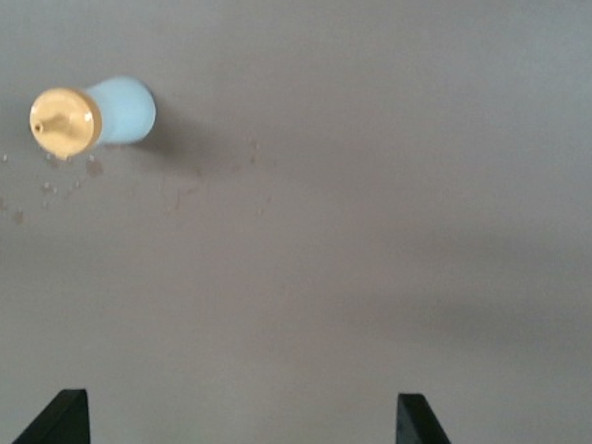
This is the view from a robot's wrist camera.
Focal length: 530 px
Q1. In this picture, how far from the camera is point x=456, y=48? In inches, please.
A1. 21.7 inches

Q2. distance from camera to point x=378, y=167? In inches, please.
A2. 23.0 inches

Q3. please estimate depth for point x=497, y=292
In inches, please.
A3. 24.5 inches

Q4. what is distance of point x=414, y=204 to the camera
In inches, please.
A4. 23.4 inches

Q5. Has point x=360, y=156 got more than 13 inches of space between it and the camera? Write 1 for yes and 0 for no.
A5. 1

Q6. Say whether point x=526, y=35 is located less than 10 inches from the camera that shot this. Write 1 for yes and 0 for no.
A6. 0

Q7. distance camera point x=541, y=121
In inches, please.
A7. 22.4 inches

